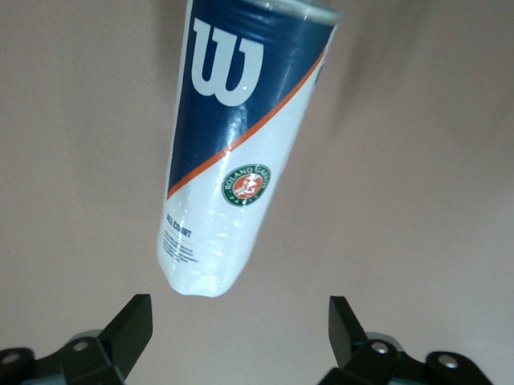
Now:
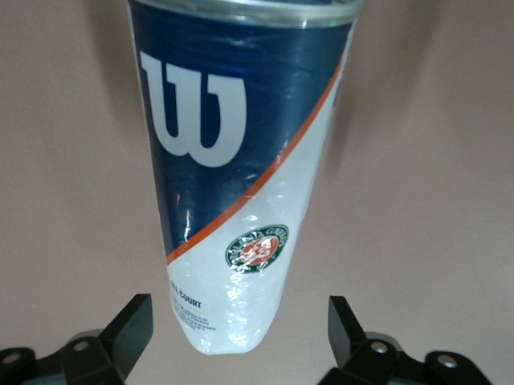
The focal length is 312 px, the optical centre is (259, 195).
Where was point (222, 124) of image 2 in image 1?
[243, 74]
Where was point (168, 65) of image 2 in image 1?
[215, 28]
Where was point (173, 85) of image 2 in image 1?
[216, 43]
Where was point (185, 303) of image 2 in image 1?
[177, 234]
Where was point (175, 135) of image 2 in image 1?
[207, 79]
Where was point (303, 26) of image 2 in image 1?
[304, 18]
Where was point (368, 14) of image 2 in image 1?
[346, 32]
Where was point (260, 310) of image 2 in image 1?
[237, 248]
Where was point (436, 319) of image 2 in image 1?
[376, 307]
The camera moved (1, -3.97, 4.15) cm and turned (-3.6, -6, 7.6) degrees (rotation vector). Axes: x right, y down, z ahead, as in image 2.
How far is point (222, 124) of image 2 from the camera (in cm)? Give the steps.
Same point in image 1: (243, 74)
Lens distortion: small
Corrected for the turn = (243, 74) rotated by (3.6, 6, -7.6) degrees = (258, 52)
Shift in y = 52 - 124 = -72 px
Pixels from centre = 52 - 195 = -143 px
Depth = (focal length · move down - pixels from centre · move ahead) / shift = (312 · (-3.97) - (-143) · 4.15) / (-72) = (-1238.64 - (-593.45)) / (-72) = -645.19 / (-72) = 9.0 cm
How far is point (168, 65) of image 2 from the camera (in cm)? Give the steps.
Same point in image 1: (215, 28)
Lens distortion: small
Corrected for the turn = (215, 28) rotated by (3.6, 6, -7.6) degrees = (223, 10)
Shift in x = 223 - 168 = 55 px
Pixels from centre = 223 - 259 = -36 px
Depth = (focal length · move right - pixels from centre · move ahead) / shift = (312 · 1 - (-36) · 4.15) / 55 = (312 - (-149.4)) / 55 = 461.4 / 55 = 8.4 cm
